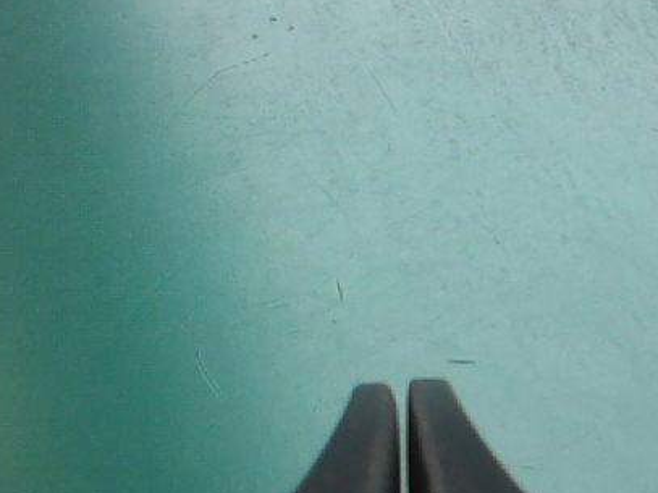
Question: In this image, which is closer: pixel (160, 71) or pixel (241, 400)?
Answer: Pixel (241, 400).

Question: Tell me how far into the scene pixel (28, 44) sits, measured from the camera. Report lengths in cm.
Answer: 36.4 cm.

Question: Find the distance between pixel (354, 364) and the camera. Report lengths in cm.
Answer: 27.8 cm.

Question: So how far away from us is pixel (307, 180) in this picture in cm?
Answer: 32.0 cm.

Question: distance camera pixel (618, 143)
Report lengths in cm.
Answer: 32.5 cm.

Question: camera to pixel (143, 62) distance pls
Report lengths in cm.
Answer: 35.7 cm.

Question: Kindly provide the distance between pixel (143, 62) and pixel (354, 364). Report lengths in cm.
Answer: 17.0 cm.

